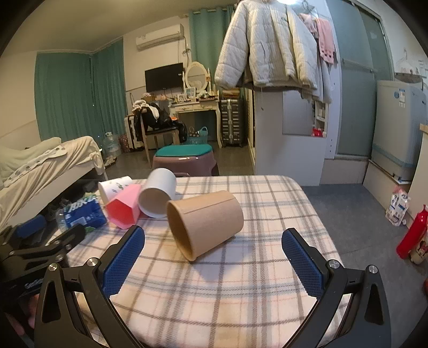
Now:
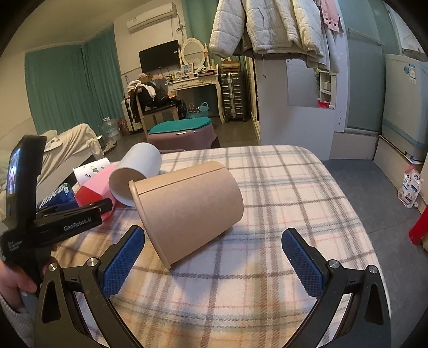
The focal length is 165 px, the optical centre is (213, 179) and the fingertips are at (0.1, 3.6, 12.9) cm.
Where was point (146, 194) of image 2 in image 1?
[189, 214]
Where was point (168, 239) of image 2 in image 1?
[199, 242]
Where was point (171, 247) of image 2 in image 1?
[200, 246]
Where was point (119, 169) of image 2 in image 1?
[149, 189]
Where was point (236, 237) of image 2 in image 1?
[235, 239]
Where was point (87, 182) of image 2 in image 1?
[117, 196]
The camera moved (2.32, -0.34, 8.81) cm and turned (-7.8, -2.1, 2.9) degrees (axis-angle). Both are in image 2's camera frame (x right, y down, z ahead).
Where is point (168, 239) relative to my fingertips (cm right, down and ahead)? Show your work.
In image 1: (199, 242)
Lens distortion: small
Corrected for the turn = (199, 242) rotated by (7.8, 2.1, -2.9) degrees = (208, 218)
Parallax in x = 208 - 168 = 40 px
Pixels from centre = 208 - 213 = -5 px
Depth = (focal length * move right - pixels from centre * move ahead) / parallax = (165 * 2.32 - (-5) * 8.81) / 40 = (382.8 - (-44.05)) / 40 = 426.85 / 40 = 10.7 cm
Right of the camera: about -3.1 cm
Down from the camera: about 4.1 cm
Offset = (right, down, depth) - fingertips = (-3.1, 4.1, 10.7) - (0.1, 3.6, 12.9) = (-3.2, 0.5, -2.2) cm
Is that point where the fingertips would close? maybe
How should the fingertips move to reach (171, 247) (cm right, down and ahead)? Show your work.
In image 1: (200, 246)
Lens distortion: small
Corrected for the turn = (200, 246) rotated by (7.8, 2.1, -2.9) degrees = (209, 221)
Parallax in x = 209 - 171 = 38 px
Pixels from centre = 209 - 213 = -4 px
Depth = (focal length * move right - pixels from centre * move ahead) / parallax = (165 * 2.32 - (-4) * 8.81) / 38 = (382.8 - (-35.24)) / 38 = 418.04 / 38 = 11.0 cm
Right of the camera: about -3.1 cm
Down from the camera: about 4.9 cm
Offset = (right, down, depth) - fingertips = (-3.1, 4.9, 11.0) - (0.1, 3.6, 12.9) = (-3.2, 1.3, -1.9) cm
Is that point where the fingertips would close? maybe
